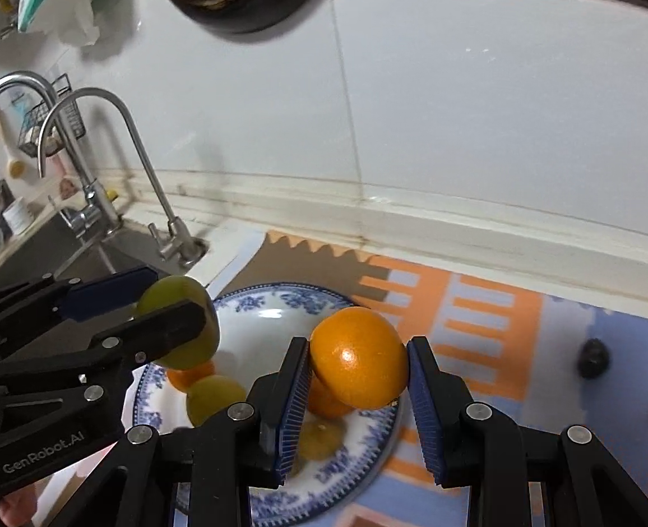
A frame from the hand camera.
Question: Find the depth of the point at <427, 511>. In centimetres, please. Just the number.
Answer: 16.2

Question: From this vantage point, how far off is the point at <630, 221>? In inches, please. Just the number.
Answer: 8.1

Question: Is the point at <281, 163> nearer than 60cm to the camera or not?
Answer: Yes

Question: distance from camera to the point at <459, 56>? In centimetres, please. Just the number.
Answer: 20.8

